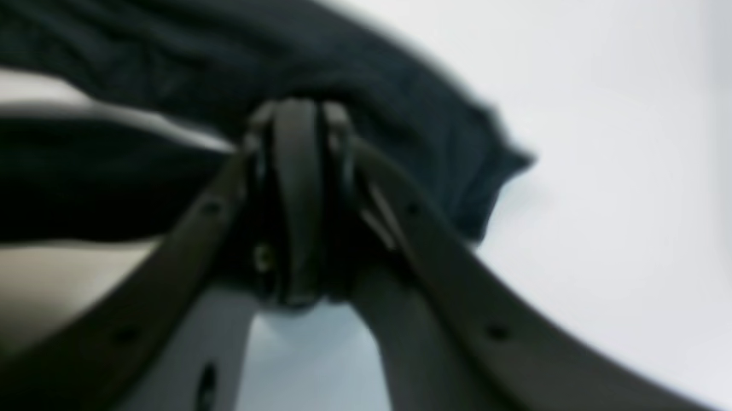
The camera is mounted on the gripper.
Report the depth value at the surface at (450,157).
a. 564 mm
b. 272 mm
b
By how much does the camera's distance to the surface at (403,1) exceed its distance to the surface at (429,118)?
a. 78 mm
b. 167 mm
a
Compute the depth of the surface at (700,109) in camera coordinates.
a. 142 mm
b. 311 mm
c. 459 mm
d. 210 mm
b
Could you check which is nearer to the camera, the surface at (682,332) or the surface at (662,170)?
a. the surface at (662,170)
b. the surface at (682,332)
b
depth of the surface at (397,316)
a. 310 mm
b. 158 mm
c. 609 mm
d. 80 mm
d
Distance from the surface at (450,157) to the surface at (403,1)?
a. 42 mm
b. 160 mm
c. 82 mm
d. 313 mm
b
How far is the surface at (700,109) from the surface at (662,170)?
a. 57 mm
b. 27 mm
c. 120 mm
a
